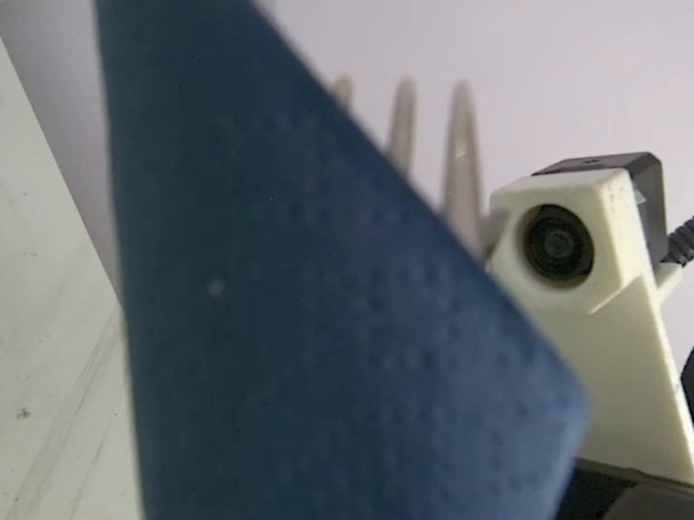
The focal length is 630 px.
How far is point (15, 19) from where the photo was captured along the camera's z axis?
69.1 centimetres

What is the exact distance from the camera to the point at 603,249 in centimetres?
15.8

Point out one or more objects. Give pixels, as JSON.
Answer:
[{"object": "napkin", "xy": [329, 379]}]

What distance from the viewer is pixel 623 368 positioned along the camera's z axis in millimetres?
163

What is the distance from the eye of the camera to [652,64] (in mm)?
623

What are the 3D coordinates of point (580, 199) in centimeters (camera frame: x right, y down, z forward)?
(5.7, -1.4, 15.7)

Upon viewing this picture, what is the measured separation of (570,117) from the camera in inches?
25.12

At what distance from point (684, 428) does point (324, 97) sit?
0.147 meters

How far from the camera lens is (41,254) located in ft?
1.759

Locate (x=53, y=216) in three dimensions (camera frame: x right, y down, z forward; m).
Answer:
(-0.271, -0.038, 0.583)

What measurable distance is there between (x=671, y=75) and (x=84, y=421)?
1.984 ft

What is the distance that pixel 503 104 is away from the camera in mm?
645

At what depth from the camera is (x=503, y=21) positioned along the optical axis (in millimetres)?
639

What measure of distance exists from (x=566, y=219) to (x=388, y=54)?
527 mm
